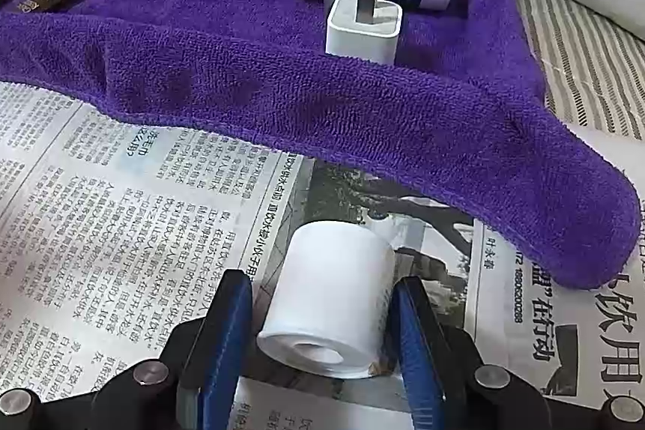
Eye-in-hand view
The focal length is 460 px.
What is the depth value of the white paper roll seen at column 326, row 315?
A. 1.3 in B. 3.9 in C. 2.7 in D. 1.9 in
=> B
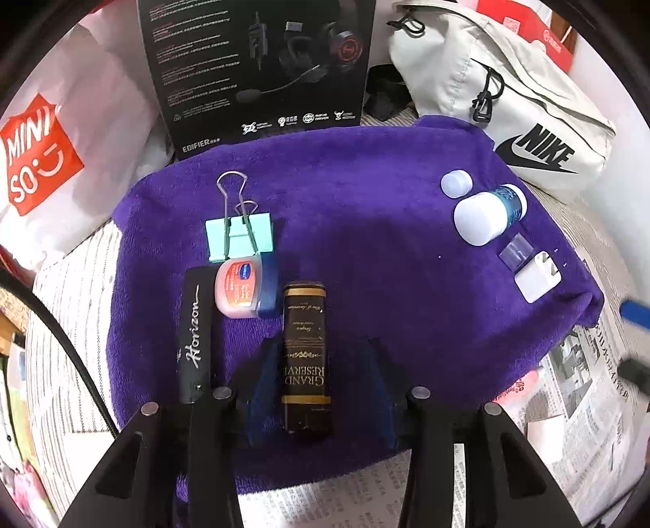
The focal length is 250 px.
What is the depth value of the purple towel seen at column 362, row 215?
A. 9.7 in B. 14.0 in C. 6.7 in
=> C
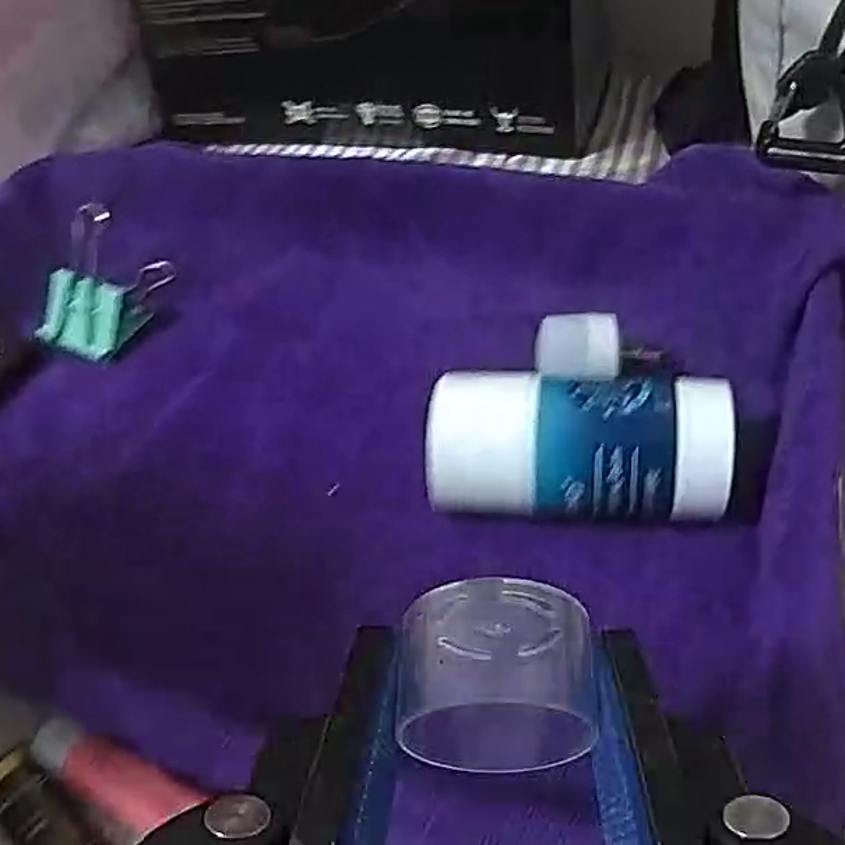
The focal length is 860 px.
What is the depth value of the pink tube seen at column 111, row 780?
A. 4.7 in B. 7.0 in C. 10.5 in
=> B
